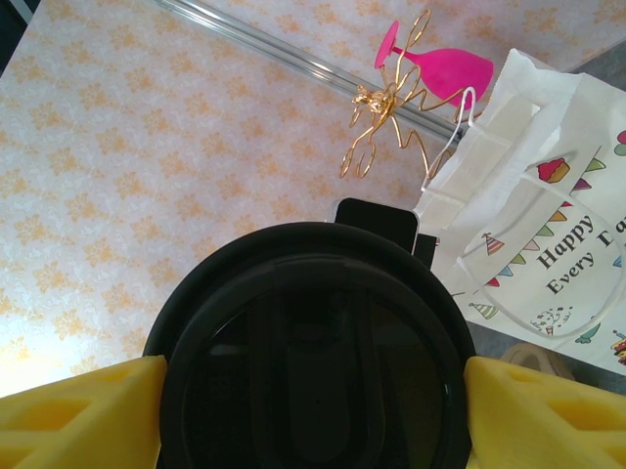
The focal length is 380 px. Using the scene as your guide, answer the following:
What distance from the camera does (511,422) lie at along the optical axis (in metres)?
0.07

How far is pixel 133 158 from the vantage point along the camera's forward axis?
76.2cm

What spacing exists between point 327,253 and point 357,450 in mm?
46

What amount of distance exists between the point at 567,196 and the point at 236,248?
0.24 meters

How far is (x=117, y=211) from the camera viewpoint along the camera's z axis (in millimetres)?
744

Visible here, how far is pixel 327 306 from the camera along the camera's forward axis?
0.293ft

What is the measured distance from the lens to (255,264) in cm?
9.8

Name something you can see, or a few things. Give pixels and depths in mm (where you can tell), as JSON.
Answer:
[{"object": "gold wire rack", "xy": [391, 107]}, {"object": "white paper bag", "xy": [528, 195], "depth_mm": 272}, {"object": "round black lid", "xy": [313, 342], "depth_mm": 87}, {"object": "pink glass", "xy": [450, 68]}]

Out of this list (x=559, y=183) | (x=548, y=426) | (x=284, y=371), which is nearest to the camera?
(x=548, y=426)

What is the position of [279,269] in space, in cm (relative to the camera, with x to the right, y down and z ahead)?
(-0.9, 0.9, 8.7)

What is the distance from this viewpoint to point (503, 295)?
33.1 centimetres

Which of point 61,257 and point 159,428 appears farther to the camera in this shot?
point 61,257

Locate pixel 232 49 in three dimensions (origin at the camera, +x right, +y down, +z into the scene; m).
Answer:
(-0.186, -0.401, 0.837)

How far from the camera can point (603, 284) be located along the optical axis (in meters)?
0.32

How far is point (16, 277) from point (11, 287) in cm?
1.9

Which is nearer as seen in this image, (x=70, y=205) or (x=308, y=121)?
(x=70, y=205)

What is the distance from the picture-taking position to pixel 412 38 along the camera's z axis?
0.71 m

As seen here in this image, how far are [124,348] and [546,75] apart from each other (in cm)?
77.3
